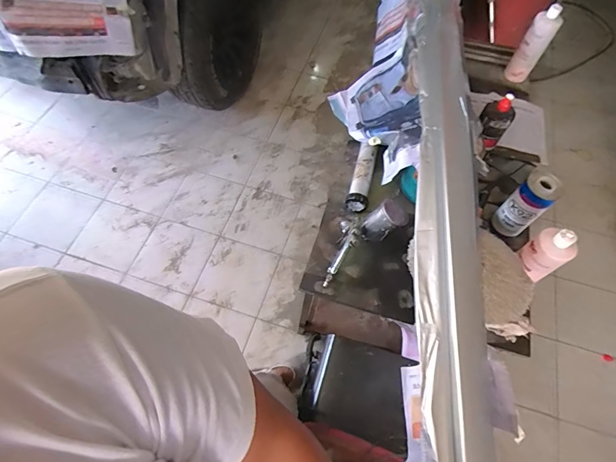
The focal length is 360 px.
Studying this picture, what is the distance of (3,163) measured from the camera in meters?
1.94

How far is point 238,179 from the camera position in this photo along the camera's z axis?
1926 mm

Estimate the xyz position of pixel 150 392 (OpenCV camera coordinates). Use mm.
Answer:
(-88, 90, 202)

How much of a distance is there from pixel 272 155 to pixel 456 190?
1.38 m

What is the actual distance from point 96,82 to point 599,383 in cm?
245.0

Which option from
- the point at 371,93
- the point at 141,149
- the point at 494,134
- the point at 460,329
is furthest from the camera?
the point at 141,149

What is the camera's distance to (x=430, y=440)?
0.57 m

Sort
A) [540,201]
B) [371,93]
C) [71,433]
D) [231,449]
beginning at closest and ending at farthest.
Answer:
[71,433], [231,449], [540,201], [371,93]

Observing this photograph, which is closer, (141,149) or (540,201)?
(540,201)

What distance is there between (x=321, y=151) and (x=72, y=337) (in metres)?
1.96

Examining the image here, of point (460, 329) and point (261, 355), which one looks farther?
point (261, 355)

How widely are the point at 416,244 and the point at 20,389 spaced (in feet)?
2.30

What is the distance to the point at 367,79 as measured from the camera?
4.287ft

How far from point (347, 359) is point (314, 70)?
212.3 cm

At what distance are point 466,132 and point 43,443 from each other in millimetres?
940

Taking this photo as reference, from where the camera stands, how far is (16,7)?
1.21 m

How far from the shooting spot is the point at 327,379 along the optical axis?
3.523ft

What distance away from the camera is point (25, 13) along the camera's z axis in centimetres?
121.5

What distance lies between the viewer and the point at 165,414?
0.21 metres

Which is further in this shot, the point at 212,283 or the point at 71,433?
the point at 212,283

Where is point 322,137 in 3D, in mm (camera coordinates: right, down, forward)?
(82, -544, 2111)

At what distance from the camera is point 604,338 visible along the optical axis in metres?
1.56

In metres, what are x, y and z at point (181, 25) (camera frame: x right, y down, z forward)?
(-0.530, -0.862, 1.526)
